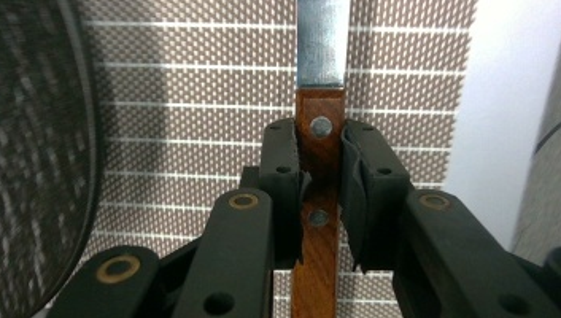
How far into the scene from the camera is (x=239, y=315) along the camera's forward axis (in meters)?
0.048

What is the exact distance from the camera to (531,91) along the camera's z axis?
0.363ft

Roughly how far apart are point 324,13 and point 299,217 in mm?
54

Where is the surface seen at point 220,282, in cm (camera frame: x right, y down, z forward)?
(-0.9, 1.9, 5.4)

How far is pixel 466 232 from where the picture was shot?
6.4cm

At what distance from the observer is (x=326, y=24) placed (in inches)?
3.64

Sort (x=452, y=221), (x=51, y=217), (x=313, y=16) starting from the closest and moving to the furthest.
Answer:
(x=452, y=221), (x=313, y=16), (x=51, y=217)

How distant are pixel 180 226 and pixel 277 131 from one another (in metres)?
0.061

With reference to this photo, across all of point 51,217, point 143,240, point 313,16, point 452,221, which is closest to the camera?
point 452,221

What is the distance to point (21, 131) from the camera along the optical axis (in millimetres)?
112

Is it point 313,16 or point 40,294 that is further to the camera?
point 40,294

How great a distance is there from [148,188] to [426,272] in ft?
0.334

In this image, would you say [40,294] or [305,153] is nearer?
[305,153]

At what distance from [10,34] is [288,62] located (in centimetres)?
8.1

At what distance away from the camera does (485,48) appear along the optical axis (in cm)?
10.7

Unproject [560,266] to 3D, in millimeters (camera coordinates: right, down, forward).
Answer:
(49, 19, 58)

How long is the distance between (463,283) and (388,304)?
100 millimetres

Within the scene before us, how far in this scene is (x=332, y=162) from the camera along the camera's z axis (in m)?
0.101

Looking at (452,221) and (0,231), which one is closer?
(452,221)

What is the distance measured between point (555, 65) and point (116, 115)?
14.7 cm

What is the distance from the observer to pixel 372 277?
0.454 feet

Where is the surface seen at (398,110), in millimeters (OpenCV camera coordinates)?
(40, -16, 115)

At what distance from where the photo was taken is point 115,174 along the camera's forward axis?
0.129 metres
